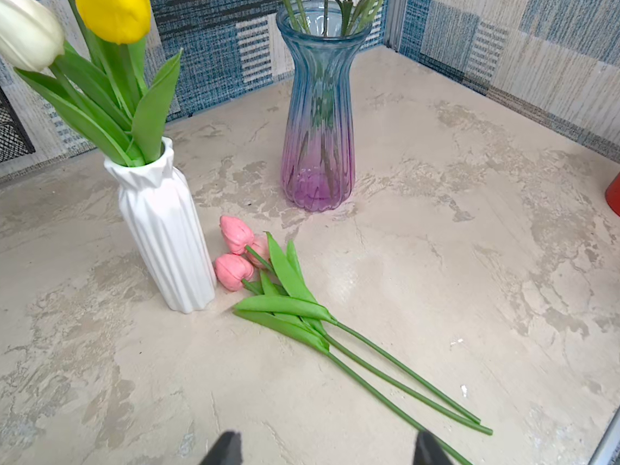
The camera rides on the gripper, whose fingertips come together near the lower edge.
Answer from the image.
- What left/right and up/down correction puts the bloom seen at 16,21 dead ahead of the jaws?
- 5.9 inches left; 3.9 inches up.
- How far are the tips of the gripper jaws from the yellow tulip seen at 113,3?
- 7.6 inches.
- Is the white vase less than 20 inches from the gripper's fingertips? Return a boolean.
- True
- how far to the pink tulip seen at 233,268 from the fingertips
- 13.0 inches.
- If I wanted my jaws lined up with the stem seen at 345,327, how far would I slide sideways?
- 0.6 inches right.
